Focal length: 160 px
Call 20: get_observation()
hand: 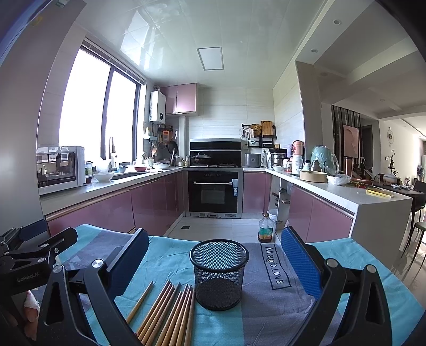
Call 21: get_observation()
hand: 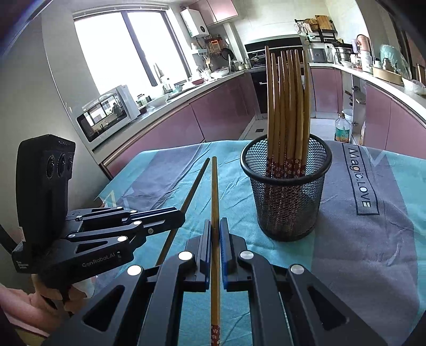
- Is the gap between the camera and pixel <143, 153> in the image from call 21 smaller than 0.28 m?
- nope
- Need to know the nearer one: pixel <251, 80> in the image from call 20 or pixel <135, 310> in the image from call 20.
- pixel <135, 310> in the image from call 20
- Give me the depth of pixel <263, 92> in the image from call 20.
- 2.58 m
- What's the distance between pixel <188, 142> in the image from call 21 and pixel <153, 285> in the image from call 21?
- 1.05 m
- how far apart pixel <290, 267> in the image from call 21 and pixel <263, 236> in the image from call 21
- 0.13 m
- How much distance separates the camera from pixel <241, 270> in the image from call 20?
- 0.21 m
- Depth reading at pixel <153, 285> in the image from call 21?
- 0.06 m
